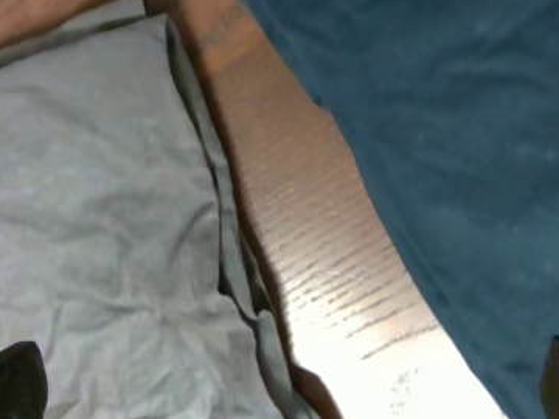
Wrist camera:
(1) how far is the grey fabric at (16, 216) in front of gripper along the direction its pointing
A) 41.5in B) 6.5in C) 12.0in D) 22.4in
Solution: B)
(2) Which direction along the image's vertical axis must the gripper shift to point at the navy cloth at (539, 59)?
A) down B) up
Solution: B)
(3) Q: lateral offset of the navy cloth from the end effector's fingertips.
A) 4.3in left B) 4.3in right
Solution: B)
(4) The grey fabric at (16, 216): left or right of the hand?
A) right B) left
Solution: B)
